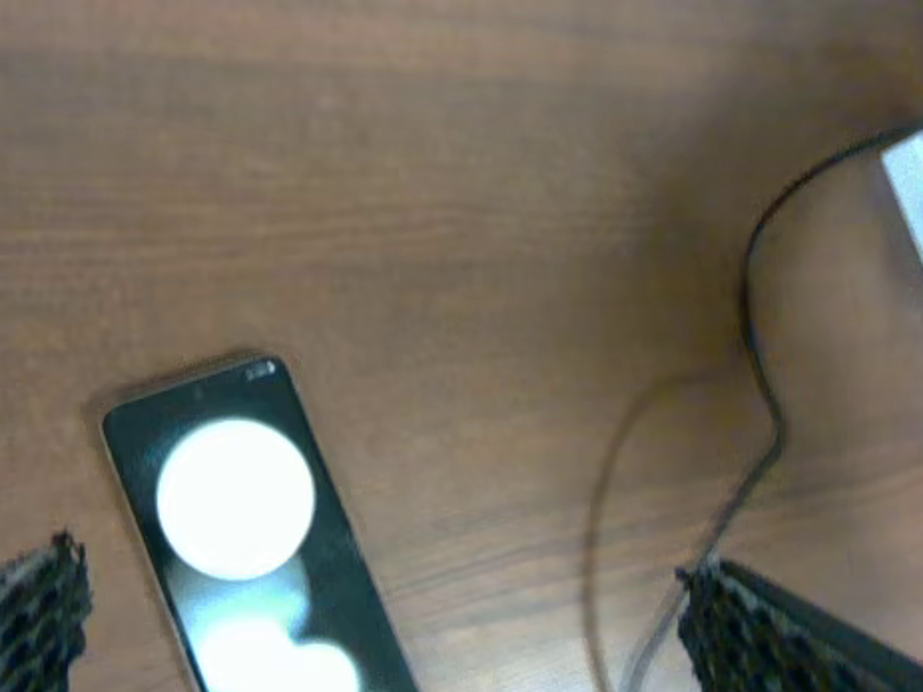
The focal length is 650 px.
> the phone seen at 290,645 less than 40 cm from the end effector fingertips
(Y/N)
Y.
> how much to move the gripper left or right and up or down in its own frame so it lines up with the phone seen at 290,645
Left 3.8 cm and down 11.8 cm.
